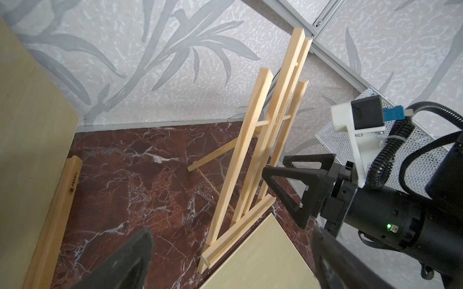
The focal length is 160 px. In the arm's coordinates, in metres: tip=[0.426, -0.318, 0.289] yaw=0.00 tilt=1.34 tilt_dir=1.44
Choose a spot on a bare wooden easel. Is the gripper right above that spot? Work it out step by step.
Bare wooden easel: at (266, 128)
Going straight down, the gripper lands: below the picture
Gap right in the picture ≈ 0.070 m
Gap up in the picture ≈ 0.158 m
Picture right, in the arm's axes = (cos(yaw), sin(yaw)) = (cos(0.00), sin(0.00)) = (1.000, 0.000)
Picture up, in the arm's axes = (-sin(yaw), cos(yaw)) = (0.000, 1.000)
Move = gap right · picture right + gap up · picture up = 0.070 · (1.000, 0.000) + 0.158 · (0.000, 1.000) = (0.070, 0.158) m
Goal = tip + move = (0.426, -0.318) + (0.070, 0.158) = (0.496, -0.160) m
Distance to move = √(0.070² + 0.158²) = 0.173 m
Lined up (within 0.02 m)? 0.173 ≥ 0.02, so no
